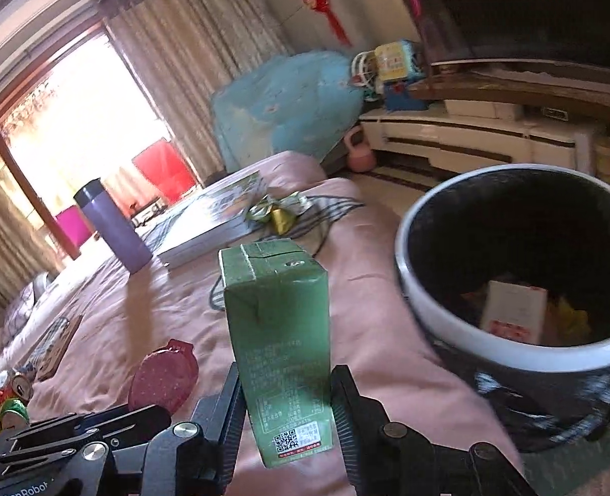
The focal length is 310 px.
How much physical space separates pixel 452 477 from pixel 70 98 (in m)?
3.522

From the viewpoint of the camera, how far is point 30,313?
141.8 cm

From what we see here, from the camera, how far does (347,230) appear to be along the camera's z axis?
0.904 ft

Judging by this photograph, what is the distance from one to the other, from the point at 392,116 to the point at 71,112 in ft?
9.718

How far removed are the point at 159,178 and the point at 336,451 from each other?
3.474 m

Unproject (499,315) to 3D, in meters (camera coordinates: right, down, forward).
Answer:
(0.130, 0.040, 0.175)

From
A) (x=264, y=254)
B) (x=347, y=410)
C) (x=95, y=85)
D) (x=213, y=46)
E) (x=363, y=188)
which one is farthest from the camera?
(x=95, y=85)

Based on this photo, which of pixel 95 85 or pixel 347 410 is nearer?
pixel 347 410

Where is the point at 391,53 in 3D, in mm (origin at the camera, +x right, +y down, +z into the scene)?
(388, -875, 1156)

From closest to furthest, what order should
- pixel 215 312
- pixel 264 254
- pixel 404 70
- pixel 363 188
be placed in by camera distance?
1. pixel 264 254
2. pixel 215 312
3. pixel 404 70
4. pixel 363 188

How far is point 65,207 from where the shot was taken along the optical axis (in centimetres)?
266.9

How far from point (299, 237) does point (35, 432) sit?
289 millimetres

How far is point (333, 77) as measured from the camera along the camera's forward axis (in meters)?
1.439

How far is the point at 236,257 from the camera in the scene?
10.8cm

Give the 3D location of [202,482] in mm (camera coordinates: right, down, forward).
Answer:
(-25, 56, 57)

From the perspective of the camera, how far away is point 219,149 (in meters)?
2.138

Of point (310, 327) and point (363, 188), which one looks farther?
point (363, 188)

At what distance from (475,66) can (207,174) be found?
6.132 feet

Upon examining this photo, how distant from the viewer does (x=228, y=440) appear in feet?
0.240

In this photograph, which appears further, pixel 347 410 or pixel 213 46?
pixel 213 46

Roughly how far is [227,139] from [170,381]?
6.627ft

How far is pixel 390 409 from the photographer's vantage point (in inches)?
5.23

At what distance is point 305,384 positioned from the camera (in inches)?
3.92
